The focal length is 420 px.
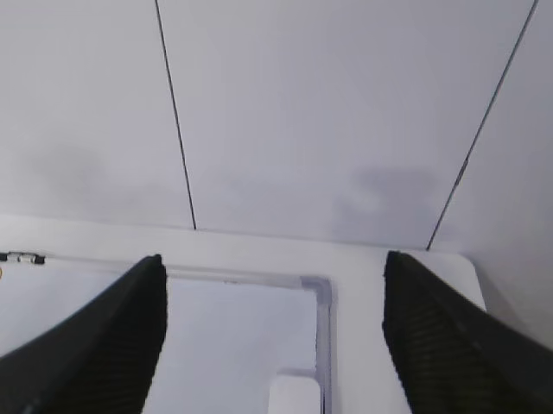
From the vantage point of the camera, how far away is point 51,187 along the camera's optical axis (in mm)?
705

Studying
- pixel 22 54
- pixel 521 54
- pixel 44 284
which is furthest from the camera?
pixel 44 284

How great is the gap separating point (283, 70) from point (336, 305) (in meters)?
0.346

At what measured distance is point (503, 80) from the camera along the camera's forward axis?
494 millimetres

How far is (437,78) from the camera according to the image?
501 millimetres

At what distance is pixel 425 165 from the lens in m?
0.587

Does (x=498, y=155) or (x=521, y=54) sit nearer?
(x=521, y=54)

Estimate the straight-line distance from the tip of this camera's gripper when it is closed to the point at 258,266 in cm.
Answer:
56.6

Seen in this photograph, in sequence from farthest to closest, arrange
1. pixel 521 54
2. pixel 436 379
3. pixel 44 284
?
pixel 44 284, pixel 521 54, pixel 436 379

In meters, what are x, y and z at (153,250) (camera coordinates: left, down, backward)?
(0.206, 0.098, -0.700)

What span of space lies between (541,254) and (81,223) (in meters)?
0.763

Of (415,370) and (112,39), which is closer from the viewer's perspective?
(415,370)

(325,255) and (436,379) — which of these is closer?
(436,379)

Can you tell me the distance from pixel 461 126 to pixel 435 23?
0.141m

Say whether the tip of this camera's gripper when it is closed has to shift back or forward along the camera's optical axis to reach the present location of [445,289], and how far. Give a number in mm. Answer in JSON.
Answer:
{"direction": "back", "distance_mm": 25}

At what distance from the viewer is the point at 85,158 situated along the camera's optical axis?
65.2cm

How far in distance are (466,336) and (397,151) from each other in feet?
1.709

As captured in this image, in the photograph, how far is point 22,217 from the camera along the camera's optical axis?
2.469 feet

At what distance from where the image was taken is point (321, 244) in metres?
0.709

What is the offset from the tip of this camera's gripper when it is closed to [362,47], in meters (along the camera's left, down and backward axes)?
(-0.097, -0.191, -0.365)

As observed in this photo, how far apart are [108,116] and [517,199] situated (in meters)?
0.588

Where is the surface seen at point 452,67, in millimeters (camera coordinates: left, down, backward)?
(-199, -142, -489)

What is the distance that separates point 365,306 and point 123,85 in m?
0.460

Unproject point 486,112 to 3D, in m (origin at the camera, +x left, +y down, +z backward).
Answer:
(-0.257, -0.097, -0.526)

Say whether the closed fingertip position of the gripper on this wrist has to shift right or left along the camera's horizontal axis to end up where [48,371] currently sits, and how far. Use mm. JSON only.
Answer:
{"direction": "left", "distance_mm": 35}

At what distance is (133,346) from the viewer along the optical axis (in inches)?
3.70

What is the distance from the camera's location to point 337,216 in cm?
67.3
